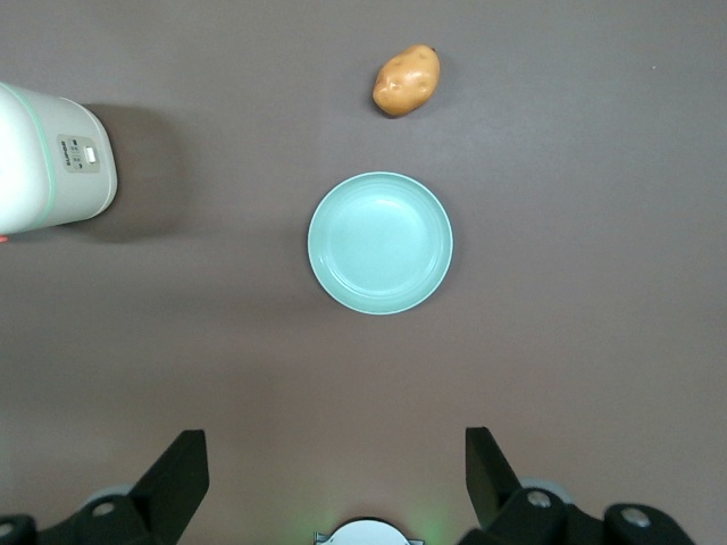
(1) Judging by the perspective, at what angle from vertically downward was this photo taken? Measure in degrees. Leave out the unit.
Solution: 13
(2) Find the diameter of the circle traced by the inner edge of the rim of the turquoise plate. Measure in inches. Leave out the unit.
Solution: 7.2
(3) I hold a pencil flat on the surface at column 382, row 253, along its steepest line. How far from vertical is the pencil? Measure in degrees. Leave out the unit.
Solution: 89
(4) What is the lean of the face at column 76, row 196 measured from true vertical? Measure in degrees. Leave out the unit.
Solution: 2
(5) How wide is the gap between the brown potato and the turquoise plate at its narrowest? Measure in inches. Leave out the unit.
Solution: 2.8
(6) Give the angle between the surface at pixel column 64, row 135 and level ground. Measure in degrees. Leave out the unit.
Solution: 87
